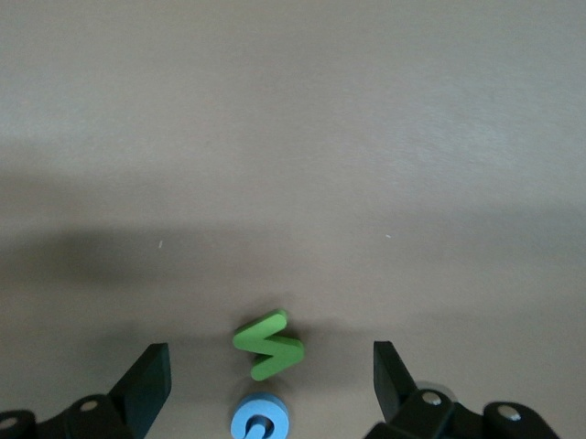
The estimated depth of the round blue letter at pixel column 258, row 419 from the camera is 201 mm.
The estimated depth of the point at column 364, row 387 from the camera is 204 mm.
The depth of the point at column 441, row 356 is 202 mm.
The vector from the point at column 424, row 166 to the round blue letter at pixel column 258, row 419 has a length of 170 mm.
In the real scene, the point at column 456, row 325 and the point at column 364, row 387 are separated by 64 mm, point to point.
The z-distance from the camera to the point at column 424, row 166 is 195 mm.
